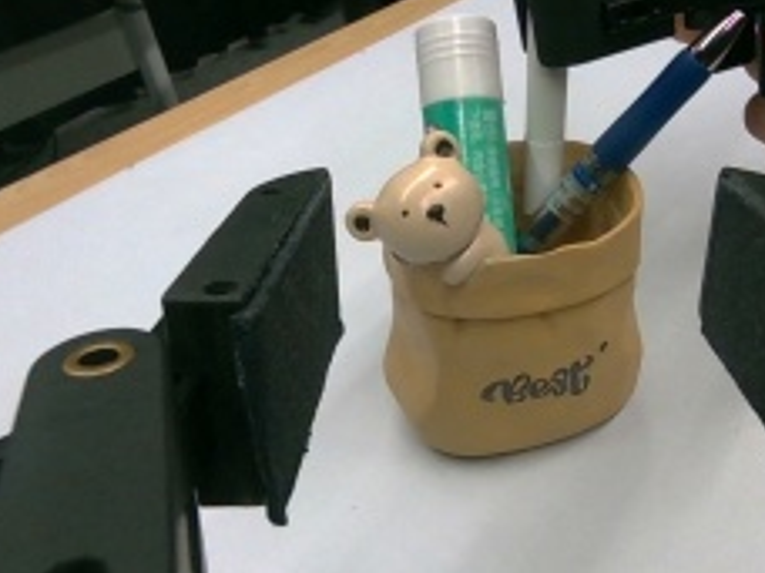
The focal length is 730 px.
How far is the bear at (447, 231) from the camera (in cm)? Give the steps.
Actual size ≈ 3.2 cm
Endpoints: (393, 176), (480, 264)
Size in pixels = √((480 - 393)² + (264 - 176)²) = 124 px
Depth = focal length × actual size / size in pixels = 730 × 3.2 / 124 = 18.8 cm
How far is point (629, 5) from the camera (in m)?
0.202
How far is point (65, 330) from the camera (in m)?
0.315
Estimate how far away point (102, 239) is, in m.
0.372
